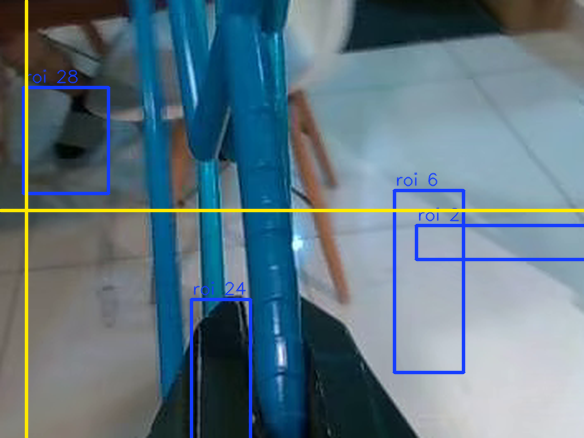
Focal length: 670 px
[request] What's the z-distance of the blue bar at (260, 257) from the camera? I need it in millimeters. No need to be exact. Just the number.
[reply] 90
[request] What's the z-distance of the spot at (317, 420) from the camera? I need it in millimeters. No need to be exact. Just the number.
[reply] 76
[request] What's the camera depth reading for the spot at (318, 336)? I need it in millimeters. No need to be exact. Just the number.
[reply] 84
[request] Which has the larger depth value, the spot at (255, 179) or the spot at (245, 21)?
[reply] spot at (245, 21)
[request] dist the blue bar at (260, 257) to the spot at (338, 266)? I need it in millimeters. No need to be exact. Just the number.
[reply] 959
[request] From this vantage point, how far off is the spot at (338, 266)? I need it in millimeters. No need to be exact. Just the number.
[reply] 1043
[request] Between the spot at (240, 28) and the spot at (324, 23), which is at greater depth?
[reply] spot at (324, 23)
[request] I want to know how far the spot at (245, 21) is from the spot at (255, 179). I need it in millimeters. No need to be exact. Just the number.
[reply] 35
